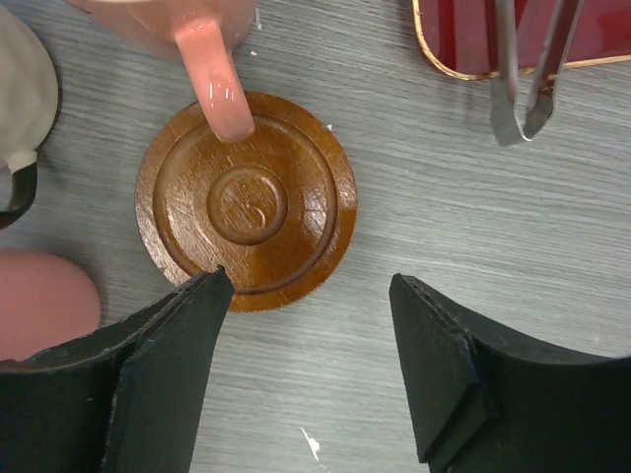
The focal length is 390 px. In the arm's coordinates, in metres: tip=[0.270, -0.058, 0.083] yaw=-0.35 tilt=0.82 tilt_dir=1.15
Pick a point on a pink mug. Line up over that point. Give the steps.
Pink mug: pixel (202, 30)
Going straight down, the gripper lands at: (301, 268)
Gap right in the image ≈ -0.035 m
Gap up in the image ≈ 0.088 m
Image right, in the arm's axes = (cos(yaw), sin(yaw)) = (cos(-0.35), sin(-0.35)) = (0.939, -0.343)
Image up, in the arm's axes = (-sin(yaw), cos(yaw)) = (0.343, 0.939)
Move = gap right * image right + gap up * image up = -0.035 * (0.939, -0.343) + 0.088 * (0.343, 0.939) = (-0.003, 0.095) m
New position = tip + move = (0.270, -0.058) + (-0.003, 0.095) = (0.267, 0.037) m
Distance to move = sqrt((-0.003)^2 + 0.095^2) = 0.095 m
Lined up before moving (within 0.02 m)? 0.095 >= 0.02, so no
